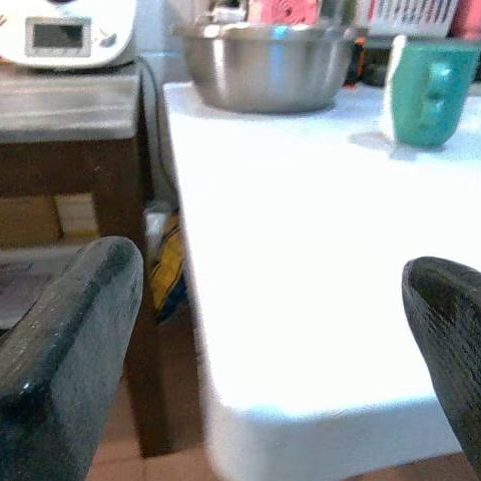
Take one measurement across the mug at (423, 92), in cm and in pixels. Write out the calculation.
Physical size ≈ 7.2 cm
Endpoints: (386, 86), (465, 99)
Size in pixels = √((465 - 386)² + (99 - 86)²) = 80 px
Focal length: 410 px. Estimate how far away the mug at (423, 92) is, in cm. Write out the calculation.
Depth = focal length × physical size / size in pixels = 410 × 7.2 / 80 = 36.9 cm
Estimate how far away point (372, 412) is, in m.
0.141
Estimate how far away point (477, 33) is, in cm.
82.9
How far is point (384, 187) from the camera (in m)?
0.321
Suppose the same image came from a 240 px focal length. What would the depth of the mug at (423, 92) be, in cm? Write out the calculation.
Depth = focal length × physical size / size in pixels = 240 × 7.2 / 80 = 21.6 cm
